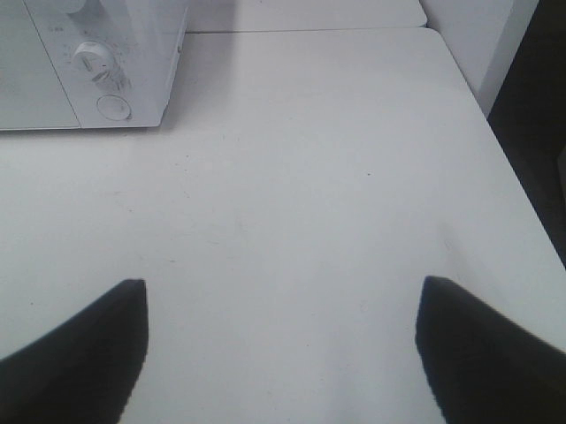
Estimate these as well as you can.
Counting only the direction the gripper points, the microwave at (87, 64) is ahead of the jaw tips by 358mm.
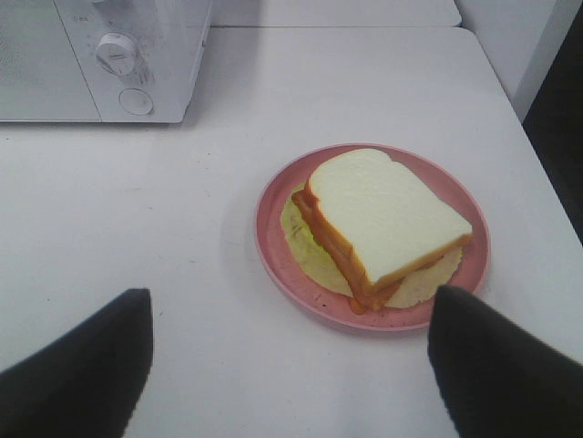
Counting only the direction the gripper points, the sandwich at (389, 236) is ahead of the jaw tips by 234mm.
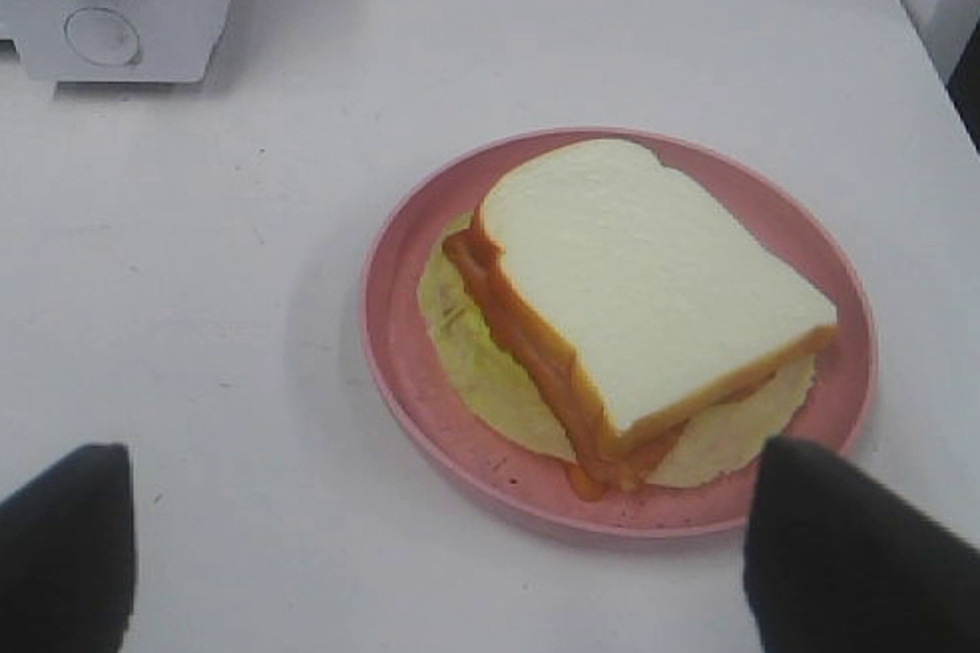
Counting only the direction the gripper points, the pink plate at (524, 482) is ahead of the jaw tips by 224mm.
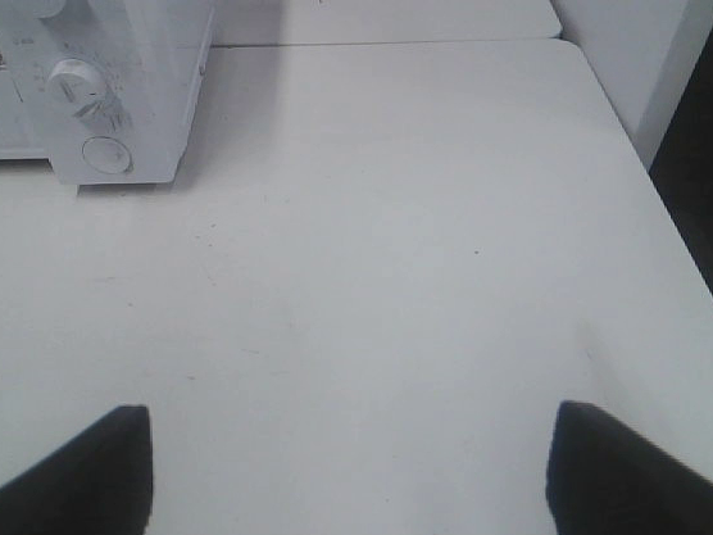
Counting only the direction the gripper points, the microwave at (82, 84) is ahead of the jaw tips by 358mm.
